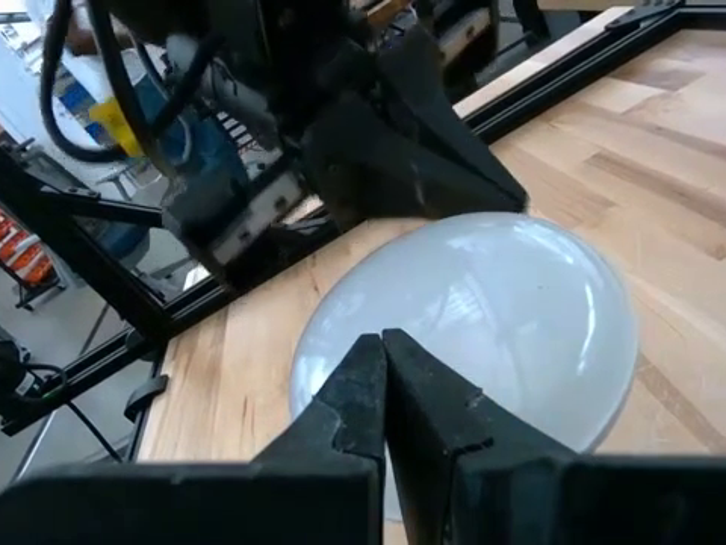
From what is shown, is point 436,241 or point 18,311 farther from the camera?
point 18,311

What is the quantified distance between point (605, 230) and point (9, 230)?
4.213 m

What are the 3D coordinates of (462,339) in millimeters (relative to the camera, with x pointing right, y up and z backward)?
(25, -17, -126)

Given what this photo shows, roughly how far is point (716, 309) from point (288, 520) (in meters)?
0.327

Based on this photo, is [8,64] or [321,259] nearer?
[321,259]

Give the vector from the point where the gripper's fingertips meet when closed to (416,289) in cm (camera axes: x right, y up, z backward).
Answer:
(1.0, 1.3, -3.4)

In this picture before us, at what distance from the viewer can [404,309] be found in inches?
5.56

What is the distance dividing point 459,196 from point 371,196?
0.037 m

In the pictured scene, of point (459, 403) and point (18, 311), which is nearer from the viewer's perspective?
point (459, 403)

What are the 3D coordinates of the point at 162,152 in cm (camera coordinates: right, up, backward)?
(-7.8, 4.6, -18.7)

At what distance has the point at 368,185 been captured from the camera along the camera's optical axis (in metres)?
0.193

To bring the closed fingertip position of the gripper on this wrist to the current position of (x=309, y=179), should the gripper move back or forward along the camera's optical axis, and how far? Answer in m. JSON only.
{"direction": "forward", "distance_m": 0.084}

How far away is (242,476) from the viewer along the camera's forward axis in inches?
1.34

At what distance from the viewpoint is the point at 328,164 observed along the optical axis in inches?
7.23

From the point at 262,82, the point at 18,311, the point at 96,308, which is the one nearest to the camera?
the point at 262,82

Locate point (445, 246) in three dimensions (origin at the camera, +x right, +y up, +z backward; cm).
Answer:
(2.5, 0.8, -15.0)

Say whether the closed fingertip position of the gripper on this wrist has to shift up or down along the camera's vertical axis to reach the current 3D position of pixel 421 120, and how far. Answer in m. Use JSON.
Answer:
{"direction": "up", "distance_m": 0.075}

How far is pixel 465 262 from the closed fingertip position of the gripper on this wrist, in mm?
46

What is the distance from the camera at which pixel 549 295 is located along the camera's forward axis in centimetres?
12.4

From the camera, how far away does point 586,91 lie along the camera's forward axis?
0.568 meters

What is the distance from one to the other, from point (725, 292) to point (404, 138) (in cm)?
23.1

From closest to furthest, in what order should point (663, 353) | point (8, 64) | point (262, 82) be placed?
point (262, 82) < point (663, 353) < point (8, 64)

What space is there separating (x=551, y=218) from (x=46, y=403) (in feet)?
2.161

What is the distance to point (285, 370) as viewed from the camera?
1.490 feet

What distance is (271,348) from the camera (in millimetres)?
494

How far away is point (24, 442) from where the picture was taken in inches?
91.94

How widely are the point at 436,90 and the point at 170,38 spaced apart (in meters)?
0.116
